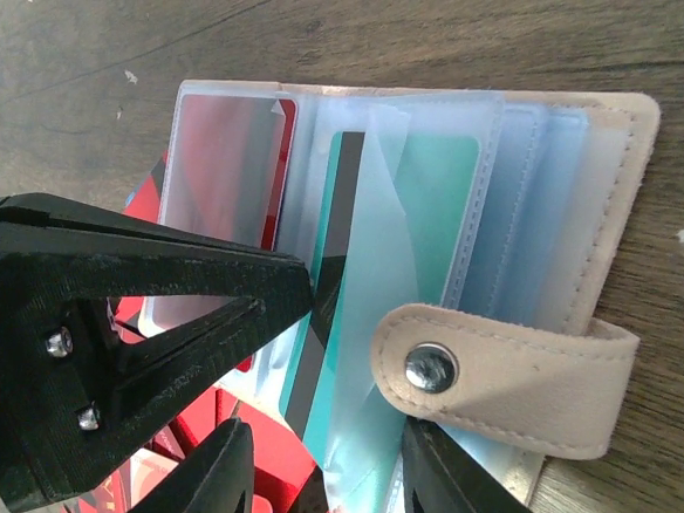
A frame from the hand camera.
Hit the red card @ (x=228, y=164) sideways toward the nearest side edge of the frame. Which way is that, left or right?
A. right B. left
B
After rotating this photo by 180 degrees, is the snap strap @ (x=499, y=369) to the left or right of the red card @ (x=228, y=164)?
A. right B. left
B
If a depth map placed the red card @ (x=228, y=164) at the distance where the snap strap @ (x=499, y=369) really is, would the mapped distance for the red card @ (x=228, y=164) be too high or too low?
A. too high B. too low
B
